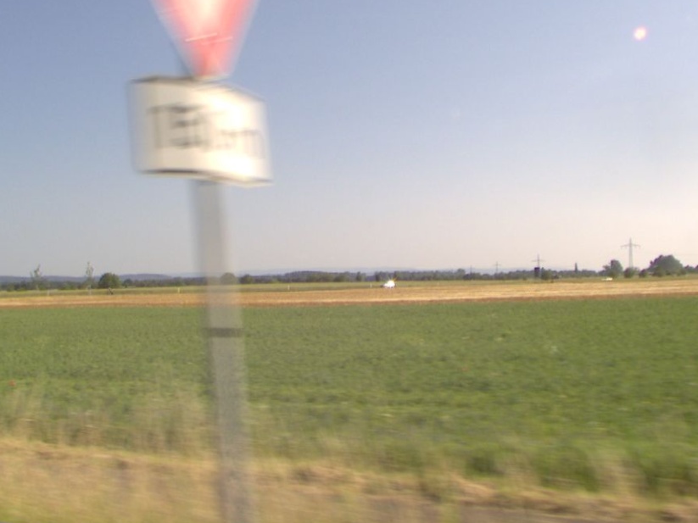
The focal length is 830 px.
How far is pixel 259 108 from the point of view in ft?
10.1

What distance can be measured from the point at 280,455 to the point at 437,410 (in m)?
3.97

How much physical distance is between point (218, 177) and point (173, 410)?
1184 centimetres

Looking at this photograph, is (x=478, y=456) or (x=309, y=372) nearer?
(x=478, y=456)

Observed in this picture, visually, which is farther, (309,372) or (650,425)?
(309,372)

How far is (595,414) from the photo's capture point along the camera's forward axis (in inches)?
550

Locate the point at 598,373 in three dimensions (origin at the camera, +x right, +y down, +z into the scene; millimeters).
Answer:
(5427, 2365, 18486)

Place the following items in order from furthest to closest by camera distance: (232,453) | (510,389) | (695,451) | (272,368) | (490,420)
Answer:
(272,368) → (510,389) → (490,420) → (232,453) → (695,451)

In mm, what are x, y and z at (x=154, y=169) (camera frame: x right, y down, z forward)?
(-628, -286, 2664)

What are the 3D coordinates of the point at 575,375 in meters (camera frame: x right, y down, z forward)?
(5.27, 2.59, 19.76)

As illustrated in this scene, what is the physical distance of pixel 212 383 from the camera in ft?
67.0

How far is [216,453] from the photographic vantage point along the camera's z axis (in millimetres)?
12423

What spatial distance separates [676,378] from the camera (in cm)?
1737

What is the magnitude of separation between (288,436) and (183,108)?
1036 cm

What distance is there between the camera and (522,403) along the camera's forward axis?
16.0 m

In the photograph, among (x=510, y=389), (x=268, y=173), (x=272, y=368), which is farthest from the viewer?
(x=272, y=368)

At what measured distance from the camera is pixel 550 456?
1025 cm

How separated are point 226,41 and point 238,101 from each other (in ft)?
0.83

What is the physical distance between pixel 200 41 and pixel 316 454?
9.34 m

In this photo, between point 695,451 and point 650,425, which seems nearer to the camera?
point 695,451

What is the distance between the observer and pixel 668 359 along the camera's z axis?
2177cm

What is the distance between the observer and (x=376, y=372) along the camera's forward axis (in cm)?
2105

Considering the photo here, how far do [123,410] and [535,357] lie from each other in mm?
12035
